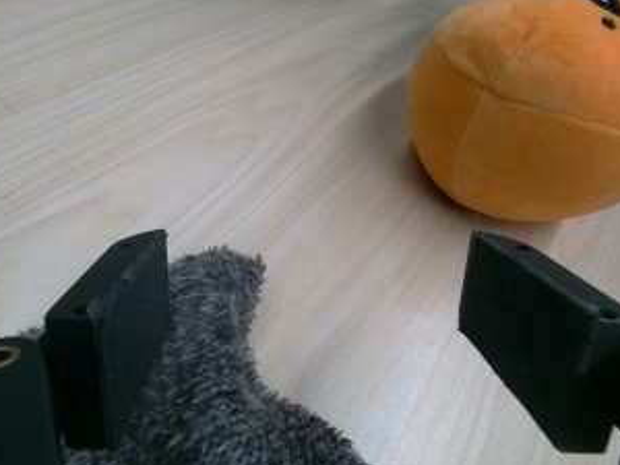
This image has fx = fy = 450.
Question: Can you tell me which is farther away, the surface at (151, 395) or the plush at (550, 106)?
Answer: My answer is the plush at (550, 106).

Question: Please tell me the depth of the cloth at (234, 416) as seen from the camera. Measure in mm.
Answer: I'd estimate 105 millimetres.

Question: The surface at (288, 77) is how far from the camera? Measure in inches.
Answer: Approximately 10.8 inches.

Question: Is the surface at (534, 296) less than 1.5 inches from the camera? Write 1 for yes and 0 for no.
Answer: 0

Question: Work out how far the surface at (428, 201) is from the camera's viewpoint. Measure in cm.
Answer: That's 24.1 centimetres.

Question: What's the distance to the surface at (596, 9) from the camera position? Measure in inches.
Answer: Looks like 6.8 inches.

